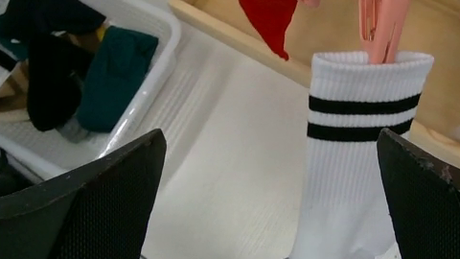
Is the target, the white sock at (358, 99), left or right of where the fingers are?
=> right
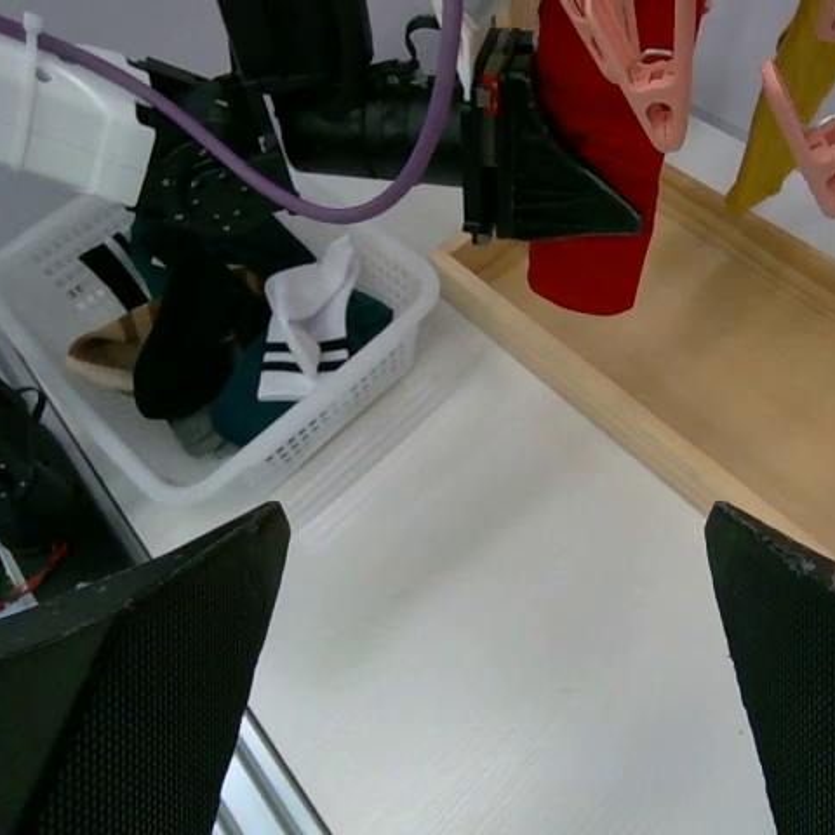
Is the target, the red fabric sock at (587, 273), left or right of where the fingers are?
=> right
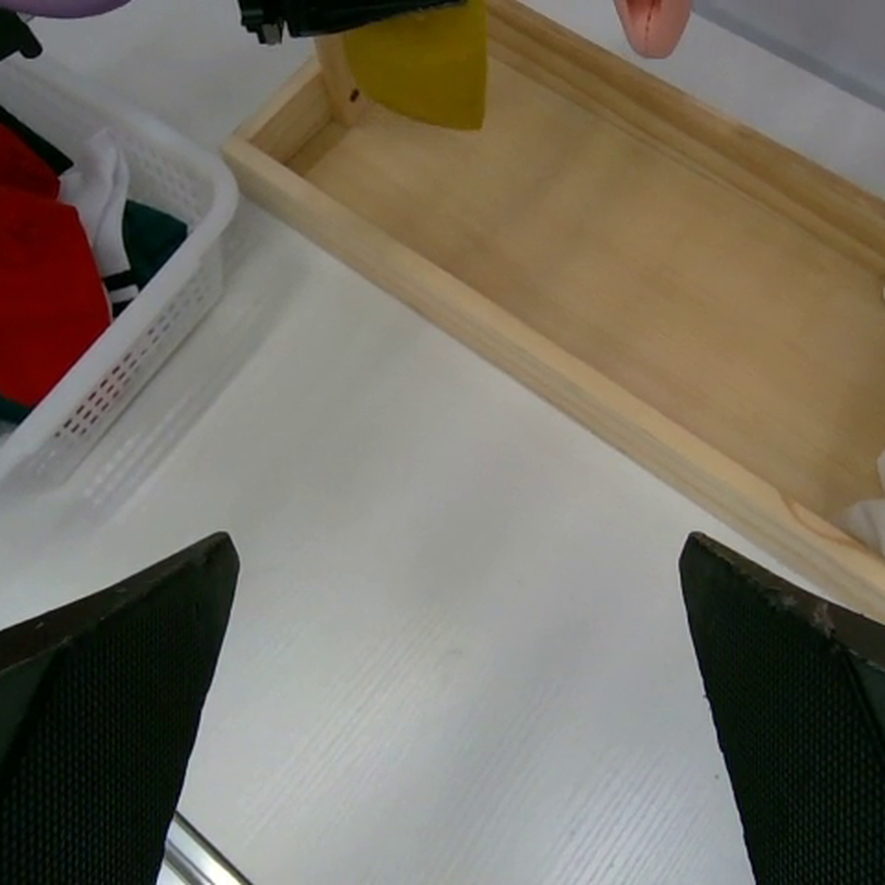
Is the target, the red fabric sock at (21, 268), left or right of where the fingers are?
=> left
